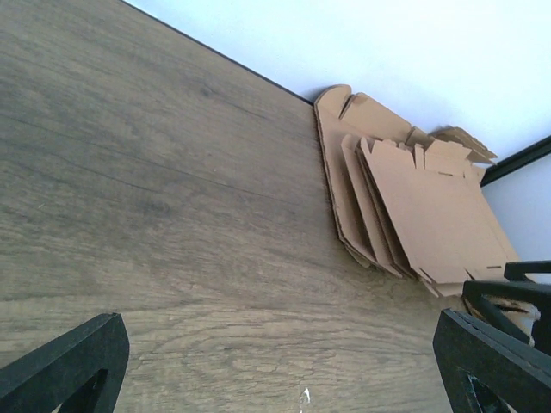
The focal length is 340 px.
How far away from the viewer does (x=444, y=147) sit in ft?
2.16

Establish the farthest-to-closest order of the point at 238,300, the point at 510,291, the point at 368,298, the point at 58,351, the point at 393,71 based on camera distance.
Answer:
the point at 393,71, the point at 368,298, the point at 238,300, the point at 510,291, the point at 58,351

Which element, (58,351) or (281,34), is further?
(281,34)

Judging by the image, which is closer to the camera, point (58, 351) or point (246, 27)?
point (58, 351)

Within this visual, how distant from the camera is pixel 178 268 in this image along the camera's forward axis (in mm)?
302

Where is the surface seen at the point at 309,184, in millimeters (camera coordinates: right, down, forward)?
(43, -35, 478)

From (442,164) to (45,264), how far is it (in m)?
0.66

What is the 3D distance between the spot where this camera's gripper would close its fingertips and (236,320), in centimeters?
23.1

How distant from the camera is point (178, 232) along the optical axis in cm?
31.8

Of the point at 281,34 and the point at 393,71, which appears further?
the point at 393,71

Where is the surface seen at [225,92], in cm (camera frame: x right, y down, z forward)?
(-7.3, -16.0, 46.1)

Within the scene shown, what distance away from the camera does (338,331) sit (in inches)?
15.07

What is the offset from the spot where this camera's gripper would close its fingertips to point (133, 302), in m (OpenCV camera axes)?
(-0.116, 0.039, 0.171)

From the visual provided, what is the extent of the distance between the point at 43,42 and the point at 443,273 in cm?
54.8

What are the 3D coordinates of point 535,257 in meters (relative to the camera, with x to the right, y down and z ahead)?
(0.581, 0.109, 0.754)

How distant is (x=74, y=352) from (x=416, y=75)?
0.65 m

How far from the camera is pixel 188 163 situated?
0.36 meters

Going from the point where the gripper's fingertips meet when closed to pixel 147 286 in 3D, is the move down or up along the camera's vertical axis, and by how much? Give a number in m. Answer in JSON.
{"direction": "down", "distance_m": 0.029}

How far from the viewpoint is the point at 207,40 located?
1.654 ft

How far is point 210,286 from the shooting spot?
0.31 meters

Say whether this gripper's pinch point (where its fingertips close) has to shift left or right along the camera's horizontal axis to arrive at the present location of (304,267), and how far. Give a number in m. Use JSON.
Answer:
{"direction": "right", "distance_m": 0.029}

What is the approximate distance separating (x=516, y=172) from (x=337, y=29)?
63.0 centimetres

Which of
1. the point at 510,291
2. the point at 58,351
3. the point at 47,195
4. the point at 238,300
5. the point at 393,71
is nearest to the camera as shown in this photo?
the point at 58,351

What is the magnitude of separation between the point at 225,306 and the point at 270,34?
0.40 metres

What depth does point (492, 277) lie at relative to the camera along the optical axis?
561 mm

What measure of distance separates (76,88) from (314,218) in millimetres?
304

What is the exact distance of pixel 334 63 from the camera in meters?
0.56
